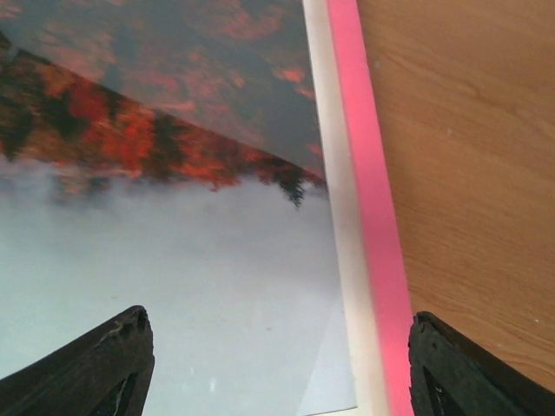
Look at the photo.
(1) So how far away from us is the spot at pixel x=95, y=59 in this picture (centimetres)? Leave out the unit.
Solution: 23.5
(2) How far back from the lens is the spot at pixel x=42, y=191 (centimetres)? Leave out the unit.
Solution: 21.4
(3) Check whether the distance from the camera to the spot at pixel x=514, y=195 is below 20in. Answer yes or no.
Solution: yes
